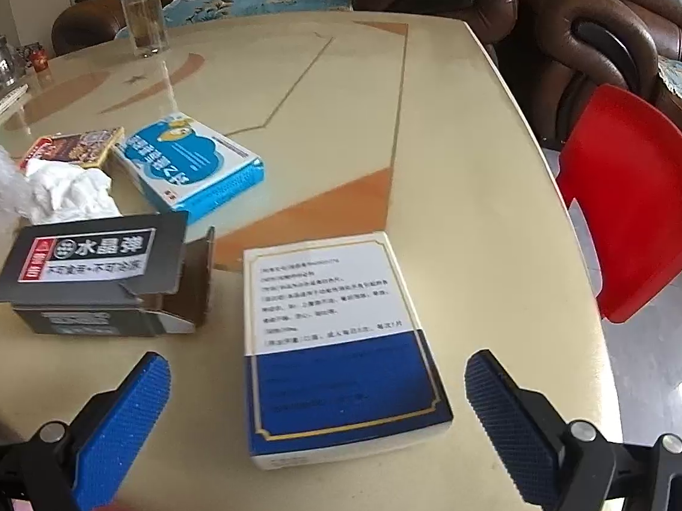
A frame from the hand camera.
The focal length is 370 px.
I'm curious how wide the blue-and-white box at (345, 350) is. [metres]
0.059m
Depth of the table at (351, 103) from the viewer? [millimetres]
294mm
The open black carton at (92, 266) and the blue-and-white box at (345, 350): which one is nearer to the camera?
The blue-and-white box
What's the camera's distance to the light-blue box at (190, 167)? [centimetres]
20.1cm
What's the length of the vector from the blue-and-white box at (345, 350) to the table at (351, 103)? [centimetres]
23.8cm
